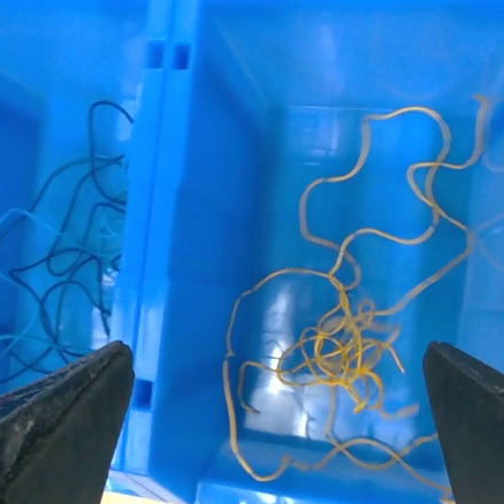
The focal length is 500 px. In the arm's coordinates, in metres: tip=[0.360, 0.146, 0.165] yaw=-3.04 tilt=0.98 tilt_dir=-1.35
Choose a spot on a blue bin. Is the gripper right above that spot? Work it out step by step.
Blue bin: at (251, 81)
Where the gripper would land: (328, 338)
Error right in the image ≈ -0.036 m
Error up in the image ≈ 0.136 m
Image right, in the arm's axes = (cos(yaw), sin(yaw)) = (cos(-3.04), sin(-3.04)) = (-0.995, -0.101)
Image up, in the arm's axes = (-sin(yaw), cos(yaw)) = (0.101, -0.995)
Move = error right × image right + error up × image up = -0.036 × (-0.995, -0.101) + 0.136 × (0.101, -0.995) = (0.050, -0.132) m
New position = tip + move = (0.360, 0.146) + (0.050, -0.132) = (0.410, 0.014) m
Distance to move = √(0.050² + (-0.132)²) = 0.141 m
Lined up (within 0.02 m)? 0.141 ≥ 0.02, so no
